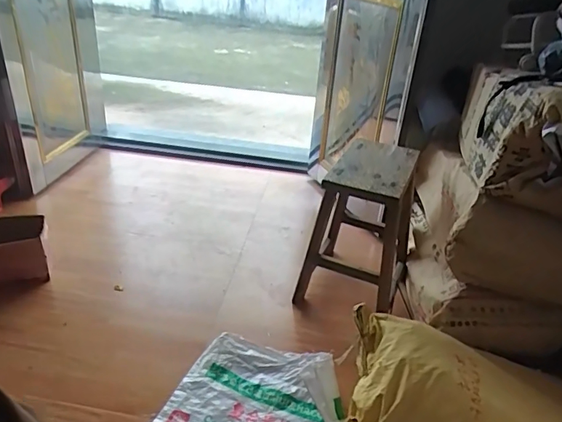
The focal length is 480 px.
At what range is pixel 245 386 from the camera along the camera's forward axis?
4.487ft

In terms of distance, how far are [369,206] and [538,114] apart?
0.88m

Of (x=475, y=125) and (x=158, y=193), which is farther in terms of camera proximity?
(x=158, y=193)

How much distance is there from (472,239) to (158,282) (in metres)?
1.09

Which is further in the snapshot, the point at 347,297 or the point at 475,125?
the point at 347,297

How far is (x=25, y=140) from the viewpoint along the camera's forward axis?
251.9 centimetres

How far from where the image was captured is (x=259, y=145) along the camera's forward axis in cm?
278.8

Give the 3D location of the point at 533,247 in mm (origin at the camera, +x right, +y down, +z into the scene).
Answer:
(676, 99, 1296)

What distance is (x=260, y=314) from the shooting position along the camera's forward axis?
163.3 cm

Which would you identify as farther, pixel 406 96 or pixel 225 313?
pixel 406 96

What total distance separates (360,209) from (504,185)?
741 millimetres

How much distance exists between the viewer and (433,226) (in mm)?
1698

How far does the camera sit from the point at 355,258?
80.24 inches

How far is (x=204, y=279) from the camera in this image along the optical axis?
5.738 ft

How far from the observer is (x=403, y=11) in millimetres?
1833

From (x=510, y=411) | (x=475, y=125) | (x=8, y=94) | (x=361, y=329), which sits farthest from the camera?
(x=8, y=94)

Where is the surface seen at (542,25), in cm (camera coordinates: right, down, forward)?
(76.4, -54.3, 141.4)

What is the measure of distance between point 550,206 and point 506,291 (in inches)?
11.62

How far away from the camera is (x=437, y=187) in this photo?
171.8cm

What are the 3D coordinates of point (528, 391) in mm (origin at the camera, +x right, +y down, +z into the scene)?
(616, 451, 1206)

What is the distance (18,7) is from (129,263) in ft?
4.98

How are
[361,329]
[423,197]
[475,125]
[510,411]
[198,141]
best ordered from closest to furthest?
1. [510,411]
2. [361,329]
3. [475,125]
4. [423,197]
5. [198,141]

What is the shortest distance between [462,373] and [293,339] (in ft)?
1.85
